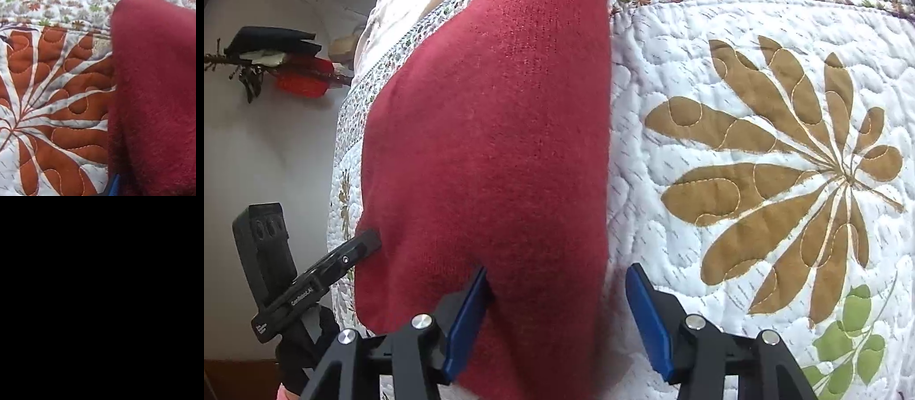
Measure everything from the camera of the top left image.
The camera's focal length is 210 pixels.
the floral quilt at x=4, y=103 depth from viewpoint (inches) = 6
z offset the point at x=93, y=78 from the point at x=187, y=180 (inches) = 3
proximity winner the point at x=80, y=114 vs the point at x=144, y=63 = point at x=144, y=63
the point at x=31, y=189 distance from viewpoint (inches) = 5
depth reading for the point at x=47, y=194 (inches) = 5
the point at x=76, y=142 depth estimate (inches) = 6
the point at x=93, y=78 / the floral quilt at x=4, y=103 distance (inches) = 3
